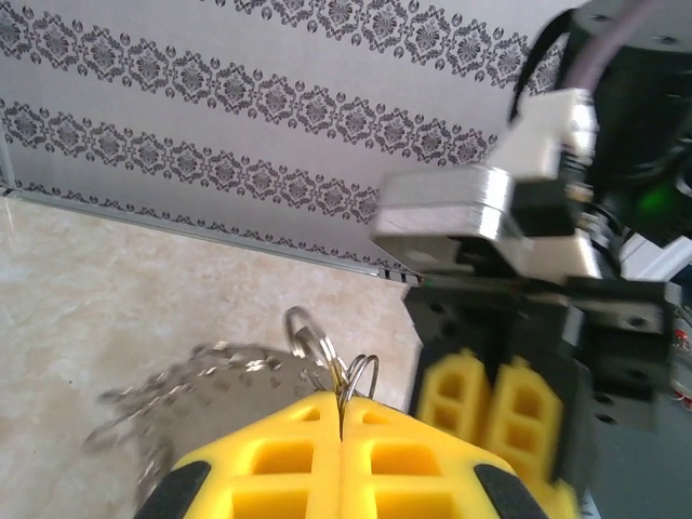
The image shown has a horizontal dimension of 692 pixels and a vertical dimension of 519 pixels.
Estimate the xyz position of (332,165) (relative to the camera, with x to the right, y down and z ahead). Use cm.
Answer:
(-1.0, -15.3, 67.1)

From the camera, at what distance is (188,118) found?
2.060 ft

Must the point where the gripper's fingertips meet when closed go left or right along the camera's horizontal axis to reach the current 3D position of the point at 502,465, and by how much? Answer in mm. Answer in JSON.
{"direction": "right", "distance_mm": 24}

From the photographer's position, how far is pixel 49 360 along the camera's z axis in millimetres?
434

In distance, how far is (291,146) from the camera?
25.70 inches

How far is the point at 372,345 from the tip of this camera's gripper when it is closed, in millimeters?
484

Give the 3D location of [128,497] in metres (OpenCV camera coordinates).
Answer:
(-0.179, 0.200, 0.358)

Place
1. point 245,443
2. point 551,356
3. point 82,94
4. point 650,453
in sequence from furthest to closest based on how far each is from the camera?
point 82,94 → point 650,453 → point 551,356 → point 245,443

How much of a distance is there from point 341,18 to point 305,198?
0.270 metres

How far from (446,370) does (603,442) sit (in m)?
0.523

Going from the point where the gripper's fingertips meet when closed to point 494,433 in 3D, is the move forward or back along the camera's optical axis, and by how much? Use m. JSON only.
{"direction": "forward", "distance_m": 0.048}

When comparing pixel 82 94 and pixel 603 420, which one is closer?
pixel 603 420

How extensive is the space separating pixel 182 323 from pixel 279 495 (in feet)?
1.618

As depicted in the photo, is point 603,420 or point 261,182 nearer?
point 603,420

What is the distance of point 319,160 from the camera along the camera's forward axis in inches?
26.21

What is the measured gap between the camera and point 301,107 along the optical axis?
616 mm

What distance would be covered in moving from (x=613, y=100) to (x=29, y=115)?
75.2cm

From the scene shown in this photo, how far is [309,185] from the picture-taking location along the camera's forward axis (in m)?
0.693

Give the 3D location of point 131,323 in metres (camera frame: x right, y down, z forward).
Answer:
(-0.244, 0.071, 0.497)

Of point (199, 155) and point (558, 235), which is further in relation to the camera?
point (199, 155)

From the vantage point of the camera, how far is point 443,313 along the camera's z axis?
0.175 meters

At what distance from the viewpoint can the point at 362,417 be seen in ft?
0.266

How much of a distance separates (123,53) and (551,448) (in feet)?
2.189

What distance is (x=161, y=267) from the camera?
1.904ft

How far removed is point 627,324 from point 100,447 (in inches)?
16.61

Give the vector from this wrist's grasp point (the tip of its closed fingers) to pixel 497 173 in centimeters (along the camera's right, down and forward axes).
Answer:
(4.3, -5.9, 2.3)

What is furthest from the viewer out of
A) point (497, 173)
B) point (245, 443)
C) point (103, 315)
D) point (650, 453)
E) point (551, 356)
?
point (650, 453)
